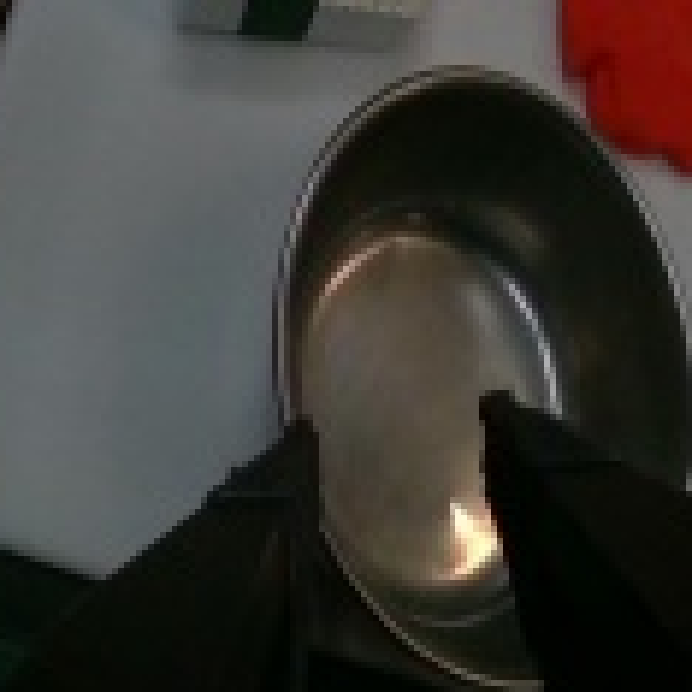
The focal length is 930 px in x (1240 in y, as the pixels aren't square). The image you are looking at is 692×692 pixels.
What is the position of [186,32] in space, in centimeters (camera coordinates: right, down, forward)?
(-4.6, -6.8, 26.9)

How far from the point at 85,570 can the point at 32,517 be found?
0.053 feet

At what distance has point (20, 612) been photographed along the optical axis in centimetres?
22.8

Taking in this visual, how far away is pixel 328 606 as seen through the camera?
24.8 centimetres

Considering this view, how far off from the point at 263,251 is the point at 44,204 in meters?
0.059

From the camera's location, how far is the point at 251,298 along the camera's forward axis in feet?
0.854

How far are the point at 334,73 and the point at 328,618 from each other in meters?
0.121

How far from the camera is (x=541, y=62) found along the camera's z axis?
307mm

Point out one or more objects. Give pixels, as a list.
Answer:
- bowl (493,369)

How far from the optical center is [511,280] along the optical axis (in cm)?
27.2

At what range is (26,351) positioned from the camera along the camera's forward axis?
23.8 cm

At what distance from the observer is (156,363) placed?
248mm

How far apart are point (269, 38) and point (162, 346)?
0.078 meters

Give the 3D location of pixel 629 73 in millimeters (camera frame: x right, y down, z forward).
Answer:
(97, -69, 309)

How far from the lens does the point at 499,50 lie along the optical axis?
0.303m
